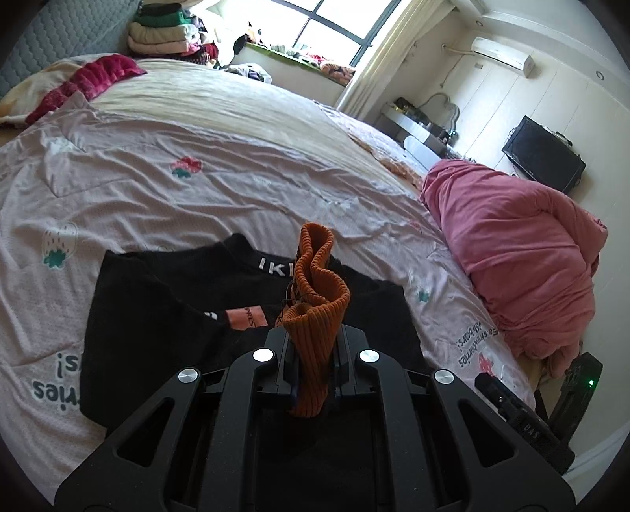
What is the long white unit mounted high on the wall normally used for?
Cooling or heating the room
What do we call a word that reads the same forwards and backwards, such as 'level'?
A word that reads the same in both directions is called a palindrome.
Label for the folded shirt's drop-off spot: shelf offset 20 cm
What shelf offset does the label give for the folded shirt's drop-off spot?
20 cm
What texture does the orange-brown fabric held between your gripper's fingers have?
Ribbed
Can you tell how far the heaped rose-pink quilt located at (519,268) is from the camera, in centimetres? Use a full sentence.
The camera is separated from the heaped rose-pink quilt located at (519,268) by 46.1 cm.
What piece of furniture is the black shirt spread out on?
Bed
